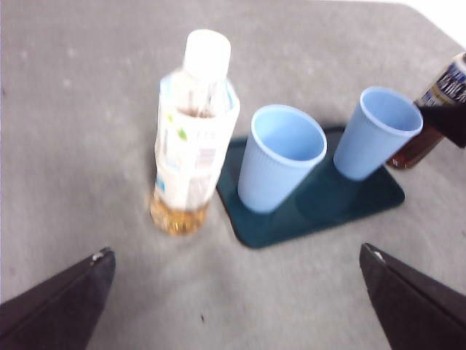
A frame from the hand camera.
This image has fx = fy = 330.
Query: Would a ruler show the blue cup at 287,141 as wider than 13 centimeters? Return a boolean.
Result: false
